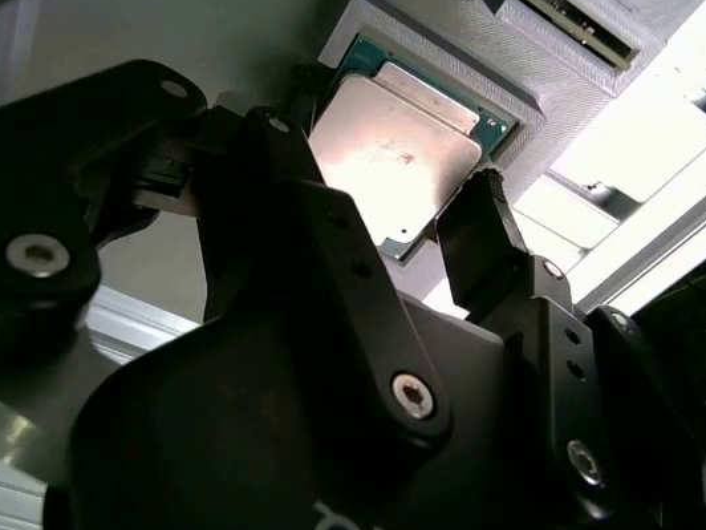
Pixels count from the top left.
**What distance is point column 698, row 0 from the camera at in inches?**
Around 4.8 inches.

**How far back from the lens is point column 174, row 55 in inches?**
Around 5.4 inches.

**From the camera, how far is point column 431, row 48 in inches?**
Around 4.9 inches.

**What is the distance between point column 520, row 187 and point column 698, row 0, measured point to point in inches?**
Around 2.5 inches.

**What's the distance from my viewpoint to point column 150, row 129 in inches?**
Around 3.6 inches.

**Which is further into the scene, point column 520, row 187 or point column 140, row 428?**
Point column 520, row 187.

**Camera distance of point column 413, row 334 in inches?**
Around 3.1 inches.

